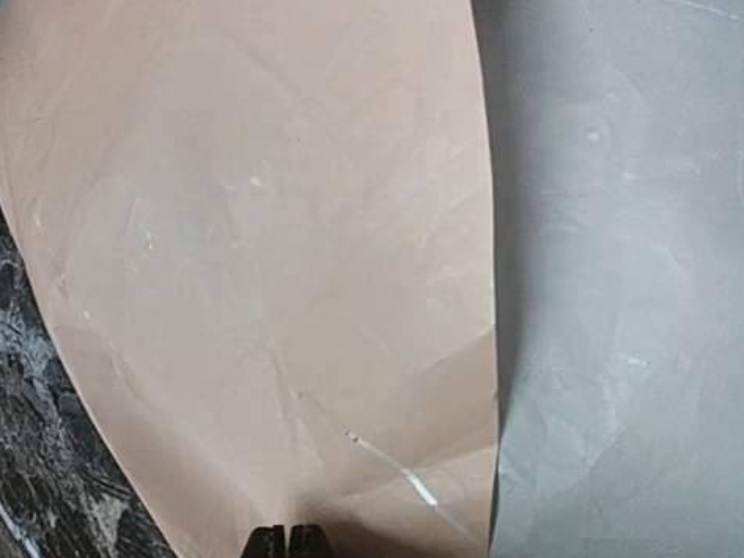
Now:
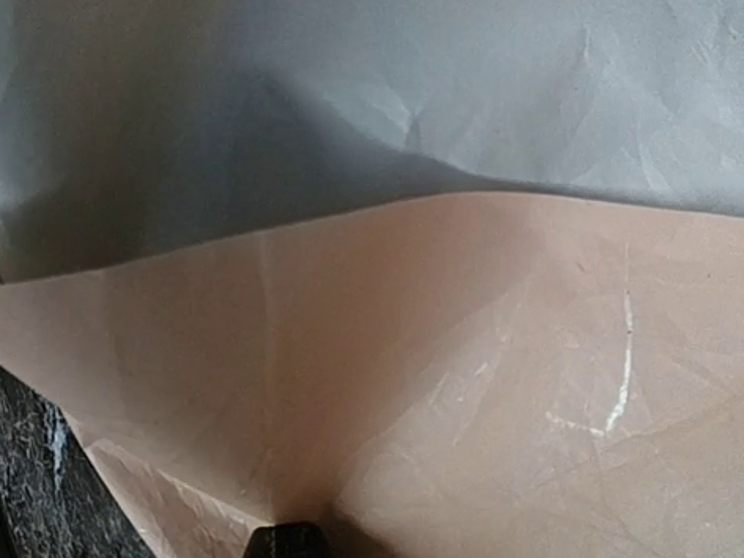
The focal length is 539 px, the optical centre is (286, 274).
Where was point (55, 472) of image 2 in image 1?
out of view
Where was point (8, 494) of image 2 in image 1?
out of view
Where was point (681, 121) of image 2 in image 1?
out of view
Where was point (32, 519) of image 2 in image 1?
out of view
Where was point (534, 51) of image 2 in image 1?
out of view
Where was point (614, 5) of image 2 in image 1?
out of view
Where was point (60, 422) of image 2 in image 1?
out of view
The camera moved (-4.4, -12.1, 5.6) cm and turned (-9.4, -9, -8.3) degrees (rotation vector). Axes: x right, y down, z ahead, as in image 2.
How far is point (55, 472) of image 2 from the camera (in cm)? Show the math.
Match in image 1: out of view, so can't triangulate
Depth ~ 16.9 cm
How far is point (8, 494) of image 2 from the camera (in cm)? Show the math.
Match in image 1: out of view, so can't triangulate
Depth ~ 20.3 cm
